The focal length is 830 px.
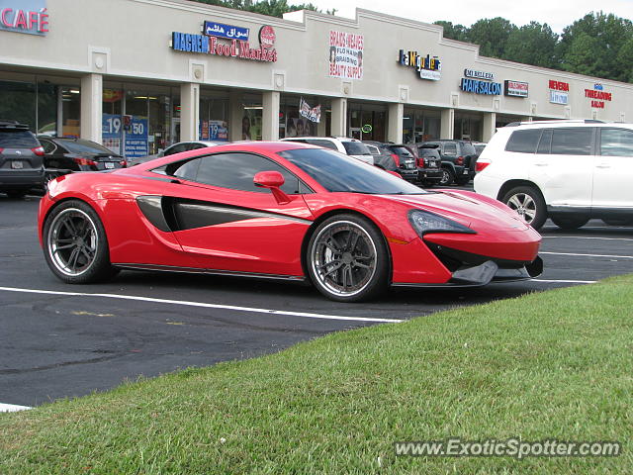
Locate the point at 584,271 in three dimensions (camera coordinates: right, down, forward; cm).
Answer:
(287, 37, 886)

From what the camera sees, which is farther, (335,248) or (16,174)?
(16,174)

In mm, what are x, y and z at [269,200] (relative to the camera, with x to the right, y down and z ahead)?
(-413, -326, 7258)

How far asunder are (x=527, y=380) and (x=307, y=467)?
134 cm

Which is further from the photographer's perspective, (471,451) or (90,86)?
(90,86)

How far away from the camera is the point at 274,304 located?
6.91m

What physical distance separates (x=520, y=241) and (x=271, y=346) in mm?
2775

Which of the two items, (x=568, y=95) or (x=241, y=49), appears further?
(x=568, y=95)

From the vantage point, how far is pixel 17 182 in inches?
741

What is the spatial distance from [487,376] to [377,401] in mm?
624

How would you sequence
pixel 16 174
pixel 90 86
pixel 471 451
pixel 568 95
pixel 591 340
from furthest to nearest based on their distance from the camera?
pixel 568 95 → pixel 90 86 → pixel 16 174 → pixel 591 340 → pixel 471 451

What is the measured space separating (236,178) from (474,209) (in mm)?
2156

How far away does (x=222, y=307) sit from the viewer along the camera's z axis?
265 inches

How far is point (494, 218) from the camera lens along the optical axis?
282 inches

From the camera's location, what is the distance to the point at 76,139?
848 inches

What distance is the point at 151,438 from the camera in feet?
9.88

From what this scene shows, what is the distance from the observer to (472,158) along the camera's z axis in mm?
31656

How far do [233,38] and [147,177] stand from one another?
84.8 ft

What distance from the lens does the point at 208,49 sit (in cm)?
3177

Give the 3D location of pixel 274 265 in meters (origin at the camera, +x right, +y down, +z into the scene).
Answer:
(-0.37, 0.24, 7.17)

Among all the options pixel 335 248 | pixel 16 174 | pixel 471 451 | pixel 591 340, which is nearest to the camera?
pixel 471 451

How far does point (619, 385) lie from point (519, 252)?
3568mm

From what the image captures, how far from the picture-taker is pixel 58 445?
2975mm
